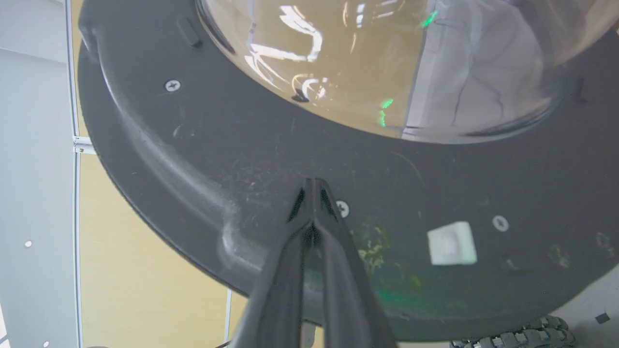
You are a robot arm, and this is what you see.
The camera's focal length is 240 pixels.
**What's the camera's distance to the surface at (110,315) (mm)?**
783 mm.

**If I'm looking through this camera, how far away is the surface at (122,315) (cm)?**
The camera is 78.5 cm from the surface at (122,315).

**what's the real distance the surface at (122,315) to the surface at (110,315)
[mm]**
I'd say 43 mm.

